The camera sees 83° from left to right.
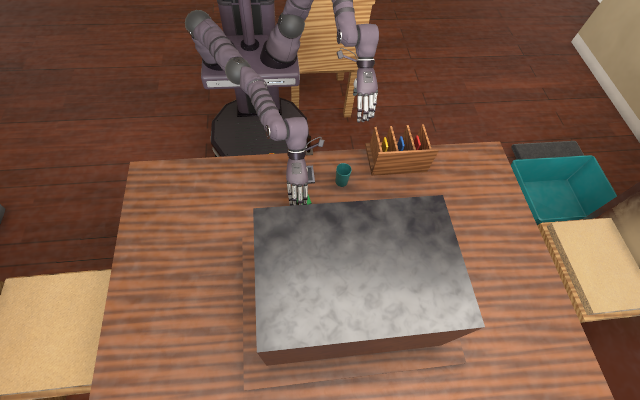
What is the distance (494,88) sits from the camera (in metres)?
2.903

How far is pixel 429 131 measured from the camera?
8.667ft

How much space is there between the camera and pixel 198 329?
1180mm

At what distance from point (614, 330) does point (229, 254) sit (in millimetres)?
1877

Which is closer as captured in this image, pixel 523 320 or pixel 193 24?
pixel 523 320

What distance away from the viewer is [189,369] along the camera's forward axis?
1.122 m

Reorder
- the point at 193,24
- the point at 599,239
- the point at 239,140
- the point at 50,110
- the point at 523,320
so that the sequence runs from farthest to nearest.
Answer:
1. the point at 50,110
2. the point at 239,140
3. the point at 599,239
4. the point at 193,24
5. the point at 523,320

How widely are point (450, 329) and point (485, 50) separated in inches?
116.69

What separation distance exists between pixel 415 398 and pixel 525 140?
221.1cm

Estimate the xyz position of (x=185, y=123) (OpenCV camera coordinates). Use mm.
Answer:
(-942, -536, 2549)

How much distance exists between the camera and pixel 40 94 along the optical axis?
8.540 feet

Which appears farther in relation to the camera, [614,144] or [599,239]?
[614,144]

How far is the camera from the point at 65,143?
2.408 m

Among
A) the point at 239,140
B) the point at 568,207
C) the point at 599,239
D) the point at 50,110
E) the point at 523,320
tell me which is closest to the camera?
the point at 523,320

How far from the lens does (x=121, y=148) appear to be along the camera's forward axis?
2414mm

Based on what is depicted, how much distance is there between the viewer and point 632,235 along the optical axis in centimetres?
165.2

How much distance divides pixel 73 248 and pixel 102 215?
23.4cm

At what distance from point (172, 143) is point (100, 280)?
4.009 feet

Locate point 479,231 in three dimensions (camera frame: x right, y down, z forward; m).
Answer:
(0.621, 0.123, 1.416)

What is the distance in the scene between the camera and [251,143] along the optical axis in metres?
2.178

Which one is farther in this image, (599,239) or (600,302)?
(599,239)

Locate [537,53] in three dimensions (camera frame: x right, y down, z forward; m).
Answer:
(1.882, -1.268, 3.150)

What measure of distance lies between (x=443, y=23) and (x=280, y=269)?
3176 millimetres
